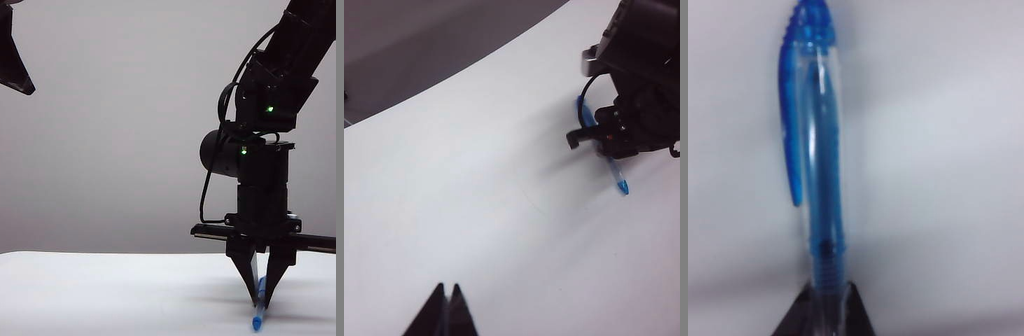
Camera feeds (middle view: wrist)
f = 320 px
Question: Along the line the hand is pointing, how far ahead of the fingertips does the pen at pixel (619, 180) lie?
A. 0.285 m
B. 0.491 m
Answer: A

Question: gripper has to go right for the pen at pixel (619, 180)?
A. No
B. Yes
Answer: B

